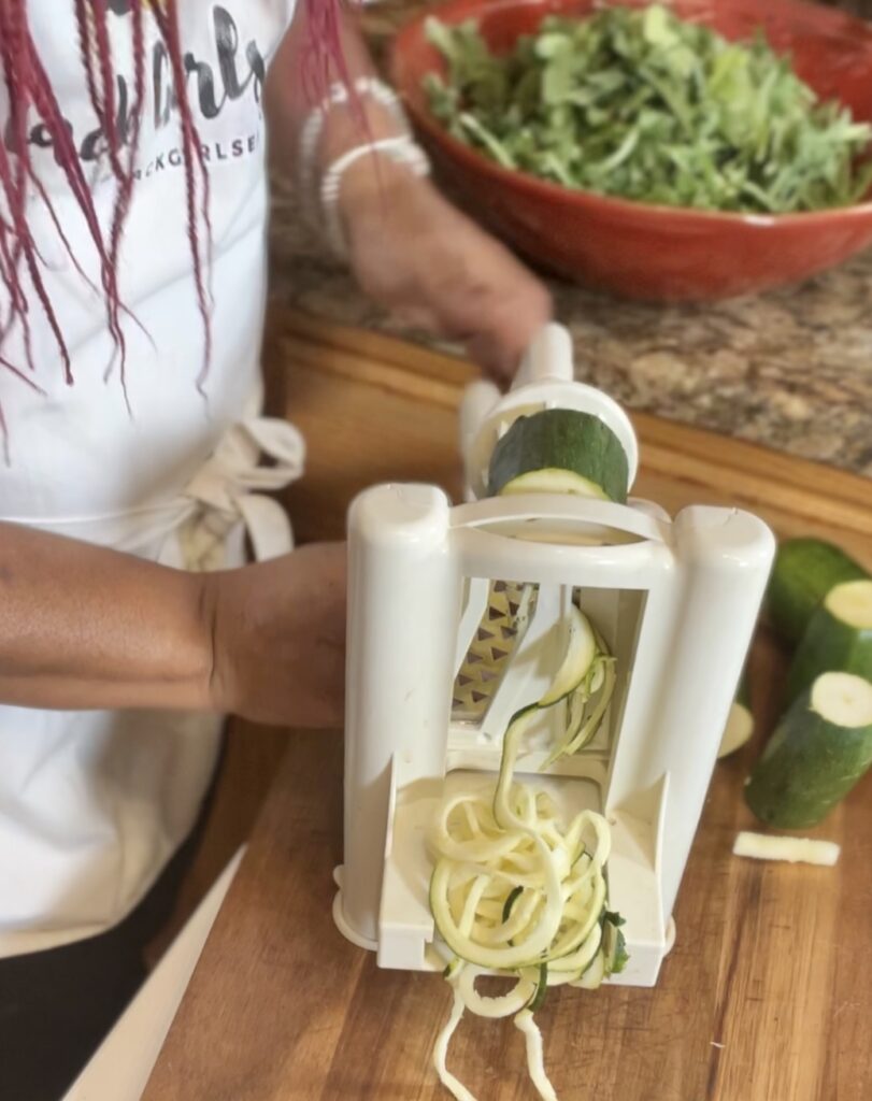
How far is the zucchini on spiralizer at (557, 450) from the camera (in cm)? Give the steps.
Edges: (490, 456), (629, 464)
Real size: about 6.2 cm
Apparent size = sqrt((629 - 490)^2 + (464 - 456)^2) = 139 px
Focal length: about 1130 px
Distance from the camera = focal length * real size / apparent size = 1130 * 6.2 / 139 = 50.4 cm
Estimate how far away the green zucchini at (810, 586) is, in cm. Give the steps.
Edges: (773, 630), (855, 561)
Real size: about 7.2 cm
Apparent size = sqrt((855 - 773)^2 + (630 - 561)^2) = 107 px
Distance from the camera = focal length * real size / apparent size = 1130 * 7.2 / 107 = 76.0 cm
